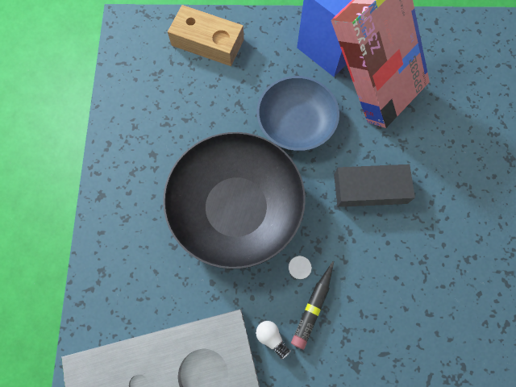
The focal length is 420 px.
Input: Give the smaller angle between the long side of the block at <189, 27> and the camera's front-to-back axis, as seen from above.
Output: 68 degrees
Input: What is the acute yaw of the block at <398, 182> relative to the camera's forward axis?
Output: 88 degrees
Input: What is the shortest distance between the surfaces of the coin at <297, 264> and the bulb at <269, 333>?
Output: 5.4 cm
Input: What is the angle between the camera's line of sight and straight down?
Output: 17 degrees
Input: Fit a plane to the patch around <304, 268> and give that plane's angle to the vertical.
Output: 90 degrees
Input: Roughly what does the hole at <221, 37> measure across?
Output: 2.2 cm
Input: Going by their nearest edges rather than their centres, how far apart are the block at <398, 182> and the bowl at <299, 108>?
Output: 3.3 cm
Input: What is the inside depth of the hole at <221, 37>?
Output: 0.6 cm
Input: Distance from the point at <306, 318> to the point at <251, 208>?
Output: 13.5 cm
